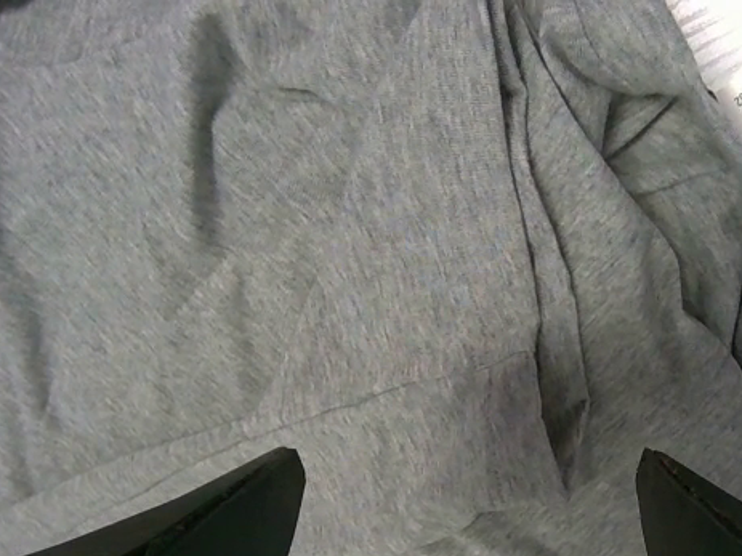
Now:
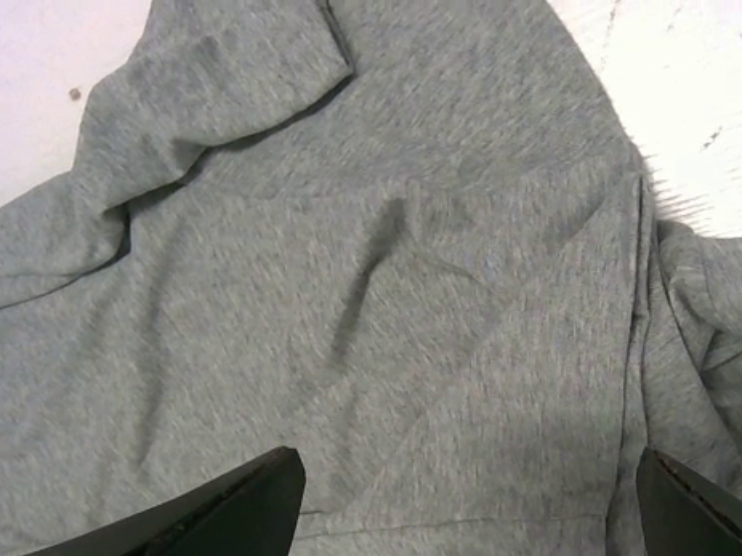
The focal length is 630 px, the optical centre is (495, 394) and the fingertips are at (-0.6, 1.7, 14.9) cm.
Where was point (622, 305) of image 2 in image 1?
[485, 77]
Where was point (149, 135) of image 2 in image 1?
out of view
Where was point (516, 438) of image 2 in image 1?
[419, 284]
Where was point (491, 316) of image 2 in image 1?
[353, 142]
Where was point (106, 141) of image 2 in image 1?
out of view
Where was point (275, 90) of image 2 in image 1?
out of view
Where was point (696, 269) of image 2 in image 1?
[566, 10]
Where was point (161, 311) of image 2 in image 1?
[5, 230]
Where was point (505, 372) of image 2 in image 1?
[385, 207]
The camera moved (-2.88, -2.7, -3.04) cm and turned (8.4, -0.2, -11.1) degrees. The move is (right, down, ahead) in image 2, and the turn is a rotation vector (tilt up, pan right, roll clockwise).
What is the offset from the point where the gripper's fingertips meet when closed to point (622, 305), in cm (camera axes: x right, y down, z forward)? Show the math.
Match in image 1: (485, 77)
Lens distortion: small
With the camera's turn undone = (485, 77) rotated by (-8.4, 0.2, 11.1) degrees = (537, 189)
Disparity in y = 189 − 305 = -116 px
Pixels from centre = 189 − 394 = -205 px
Depth = (focal length × move down − pixels from centre × move ahead) / disparity = (630 × (-2.7) − (-205) × (-3.04)) / (-116) = (-1701 − 623.2) / (-116) = -2324.2 / (-116) = 20.0 cm
Right of the camera = (x − centre x) × depth / focal length = (622 − 495) × 20.0 / 630 = 4.0 cm
Down from the camera = (y − centre y) × depth / focal length = (305 − 394) × 20.0 / 630 = -2.8 cm
From the fingertips = (right, down, depth) − fingertips = (4.0, -2.8, 20.0) − (-0.6, 1.7, 14.9) = (4.6, -4.5, 5.1) cm
If I closed now, would that point be between the fingertips? no
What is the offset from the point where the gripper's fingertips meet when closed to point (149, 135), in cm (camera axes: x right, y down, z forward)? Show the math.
Match in image 1: out of view, so can't triangulate
Estimated depth ≈ 25.6 cm
Right of the camera ≈ -14.3 cm
Down from the camera ≈ -10.7 cm
From the fingertips = (right, down, depth) − fingertips = (-14.3, -10.7, 25.6) − (-0.6, 1.7, 14.9) = (-13.7, -12.4, 10.7) cm
If I closed now, would that point be between the fingertips? no
